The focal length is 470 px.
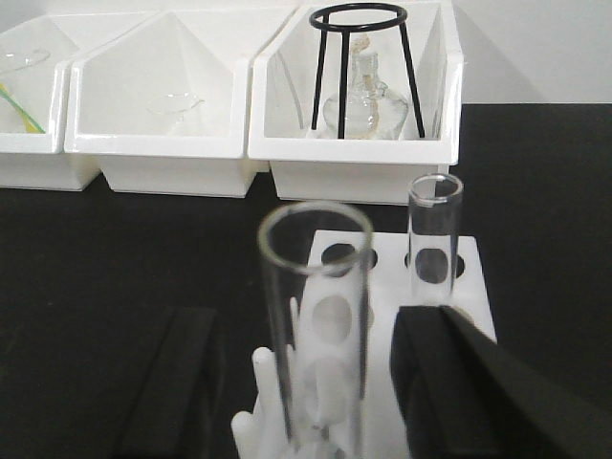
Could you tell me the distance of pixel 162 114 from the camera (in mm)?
502

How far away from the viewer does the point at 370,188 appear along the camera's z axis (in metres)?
0.37

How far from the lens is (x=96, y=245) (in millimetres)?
371

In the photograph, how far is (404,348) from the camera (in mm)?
99

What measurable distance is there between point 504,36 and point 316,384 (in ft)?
1.57

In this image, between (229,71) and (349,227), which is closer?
(349,227)

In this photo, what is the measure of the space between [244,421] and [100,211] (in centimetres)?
29.8

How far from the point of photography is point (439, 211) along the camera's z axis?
5.19 inches

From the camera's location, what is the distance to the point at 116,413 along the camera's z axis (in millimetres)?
76

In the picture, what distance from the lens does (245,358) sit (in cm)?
27.3

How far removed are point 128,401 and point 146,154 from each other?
320mm

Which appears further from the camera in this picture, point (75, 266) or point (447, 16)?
point (447, 16)

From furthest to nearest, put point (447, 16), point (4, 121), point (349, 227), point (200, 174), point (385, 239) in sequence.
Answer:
point (4, 121) > point (447, 16) > point (200, 174) > point (385, 239) > point (349, 227)

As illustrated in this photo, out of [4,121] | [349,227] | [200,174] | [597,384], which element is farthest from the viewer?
[4,121]

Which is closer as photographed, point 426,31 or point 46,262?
point 46,262

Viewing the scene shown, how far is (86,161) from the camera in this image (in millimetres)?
435

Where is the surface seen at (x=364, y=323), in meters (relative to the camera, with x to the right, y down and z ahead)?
(0.013, 0.025, 0.108)

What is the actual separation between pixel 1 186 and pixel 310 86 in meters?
0.31

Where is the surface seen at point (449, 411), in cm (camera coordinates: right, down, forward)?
(2.3, 3.2, 7.7)

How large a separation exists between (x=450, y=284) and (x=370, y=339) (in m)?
0.03

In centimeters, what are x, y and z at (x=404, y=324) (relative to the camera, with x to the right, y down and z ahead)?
(2.1, 2.3, 10.2)

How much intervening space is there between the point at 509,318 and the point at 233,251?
0.19 meters

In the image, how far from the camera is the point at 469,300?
0.564 ft
